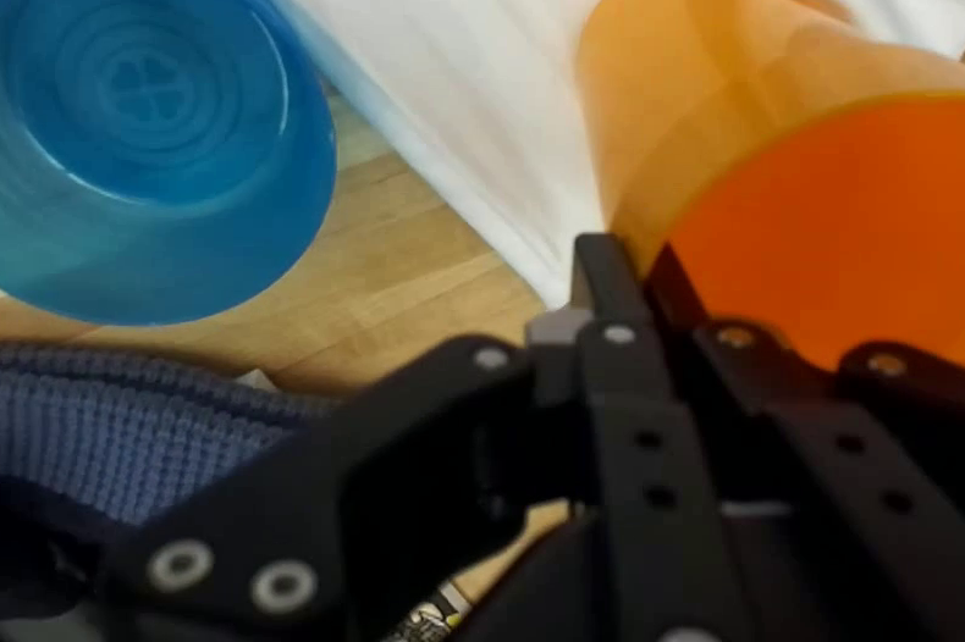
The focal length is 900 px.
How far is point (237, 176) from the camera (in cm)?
29.2
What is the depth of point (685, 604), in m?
0.07
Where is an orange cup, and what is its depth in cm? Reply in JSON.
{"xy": [872, 204], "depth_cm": 21.3}
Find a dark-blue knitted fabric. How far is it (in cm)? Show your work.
Pixel: (111, 426)
Endpoints: (37, 485), (57, 347)
Apparent size = √((57 − 37)² + (485 − 347)²) = 139 px
Actual size ≈ 5.0 cm
Distance = focal length × actual size / apparent size = 900 × 5.0 / 139 = 32.4 cm
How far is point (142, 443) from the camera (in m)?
0.30
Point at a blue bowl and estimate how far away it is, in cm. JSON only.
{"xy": [106, 119], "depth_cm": 28.2}
